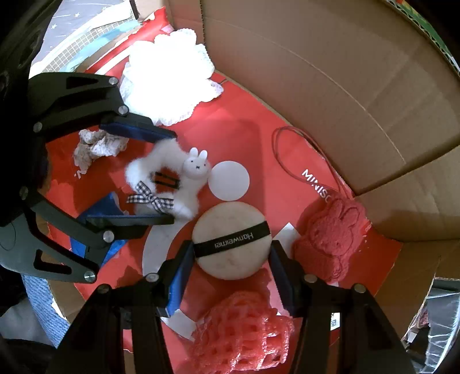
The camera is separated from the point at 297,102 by 11.5 cm.
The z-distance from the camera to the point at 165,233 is 12.5 cm.
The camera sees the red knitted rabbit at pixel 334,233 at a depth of 10.0 cm.
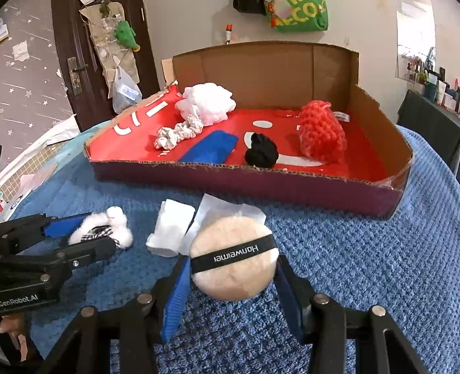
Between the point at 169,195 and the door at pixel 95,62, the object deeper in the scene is the door at pixel 95,62.
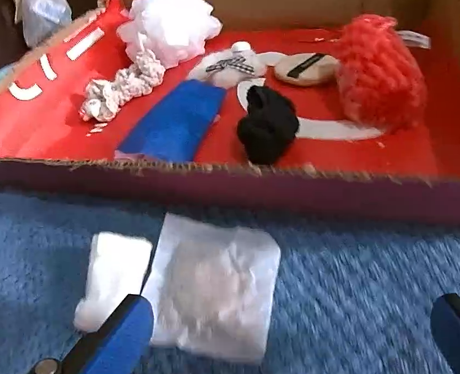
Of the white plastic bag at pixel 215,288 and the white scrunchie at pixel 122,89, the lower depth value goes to the white plastic bag.
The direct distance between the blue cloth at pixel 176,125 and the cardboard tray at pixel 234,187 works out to 8.1 cm.
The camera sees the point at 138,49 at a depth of 28.0 cm.
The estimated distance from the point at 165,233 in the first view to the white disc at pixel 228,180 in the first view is 6.2 cm.
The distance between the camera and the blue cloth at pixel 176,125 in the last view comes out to 20.4 cm.
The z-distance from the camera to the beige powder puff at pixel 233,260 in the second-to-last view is 11.0 cm.
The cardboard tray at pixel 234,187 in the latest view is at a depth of 14.2 cm.
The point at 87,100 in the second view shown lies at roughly 94.8 cm from the camera.
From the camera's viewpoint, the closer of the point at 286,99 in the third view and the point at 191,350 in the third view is the point at 191,350 in the third view.
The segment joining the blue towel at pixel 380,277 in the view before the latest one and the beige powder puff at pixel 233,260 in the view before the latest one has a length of 10.9 cm.
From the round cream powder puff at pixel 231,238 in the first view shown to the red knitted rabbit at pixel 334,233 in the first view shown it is 6.8 cm.
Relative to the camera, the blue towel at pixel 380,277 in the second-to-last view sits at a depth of 10.5 cm.
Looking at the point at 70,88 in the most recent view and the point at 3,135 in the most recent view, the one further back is the point at 70,88 in the most recent view.
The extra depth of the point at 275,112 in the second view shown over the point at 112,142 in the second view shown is 8.9 cm.
